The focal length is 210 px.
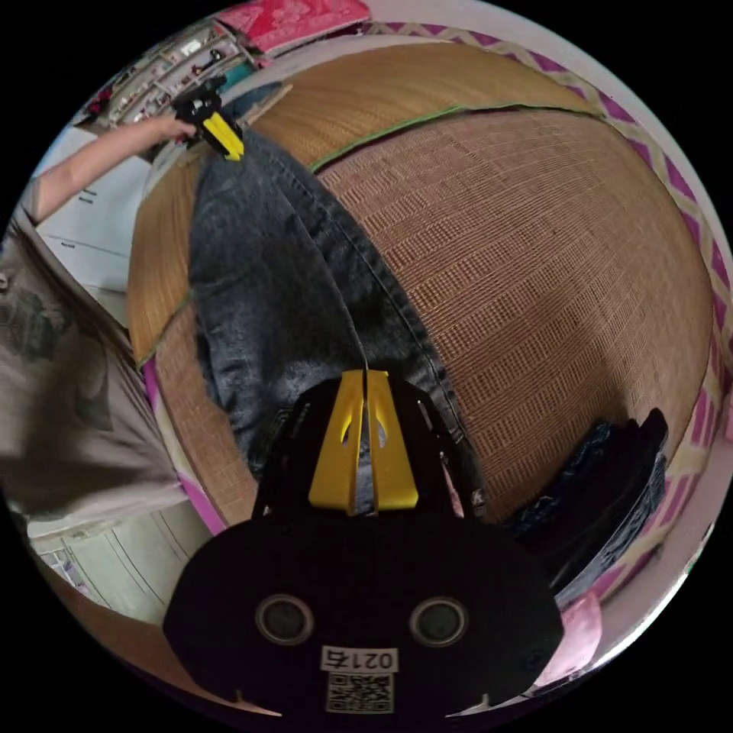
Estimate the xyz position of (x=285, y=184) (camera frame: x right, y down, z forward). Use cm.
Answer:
(-13.2, -29.1, 24.5)

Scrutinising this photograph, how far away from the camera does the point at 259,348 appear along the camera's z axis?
248 millimetres

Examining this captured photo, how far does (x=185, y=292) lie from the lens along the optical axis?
0.957 feet

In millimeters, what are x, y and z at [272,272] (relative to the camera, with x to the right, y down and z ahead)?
(-125, -127, 242)

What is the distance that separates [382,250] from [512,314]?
0.16 meters

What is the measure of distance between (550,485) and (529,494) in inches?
1.24

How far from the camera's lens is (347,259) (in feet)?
0.75

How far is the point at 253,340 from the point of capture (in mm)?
248

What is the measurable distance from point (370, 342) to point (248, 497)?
28.9 centimetres

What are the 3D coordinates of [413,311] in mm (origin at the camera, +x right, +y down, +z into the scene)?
(45, -64, 220)

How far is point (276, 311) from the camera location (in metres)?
0.24

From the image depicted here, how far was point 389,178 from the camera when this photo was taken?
0.744 feet

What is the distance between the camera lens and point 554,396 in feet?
0.63

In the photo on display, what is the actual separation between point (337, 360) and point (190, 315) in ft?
0.95

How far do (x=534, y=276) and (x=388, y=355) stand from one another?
7.95 inches

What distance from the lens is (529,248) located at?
197 millimetres

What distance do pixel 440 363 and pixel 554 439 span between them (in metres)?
0.17

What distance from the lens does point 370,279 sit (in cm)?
22.3
